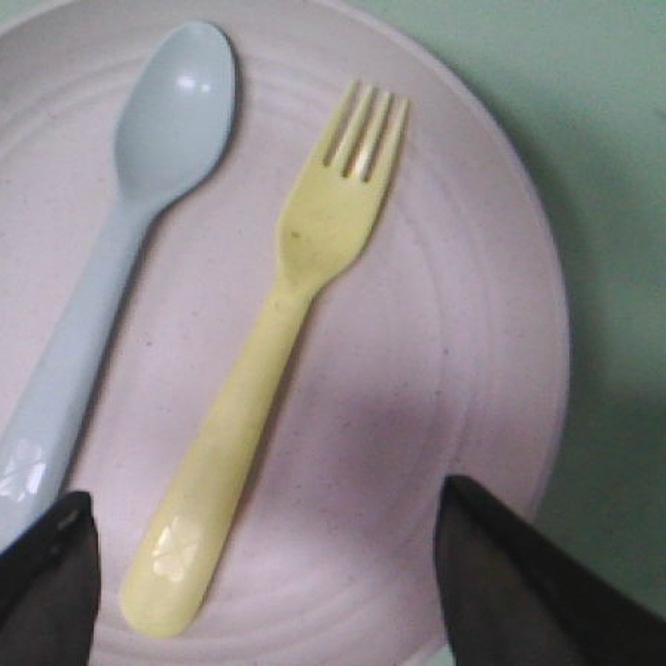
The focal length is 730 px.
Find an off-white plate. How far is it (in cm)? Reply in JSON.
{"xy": [431, 372], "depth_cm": 20.2}
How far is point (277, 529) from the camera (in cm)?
20.3
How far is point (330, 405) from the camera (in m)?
0.205
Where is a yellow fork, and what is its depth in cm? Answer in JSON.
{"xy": [335, 199], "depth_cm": 20.7}
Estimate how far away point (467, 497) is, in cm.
10.6
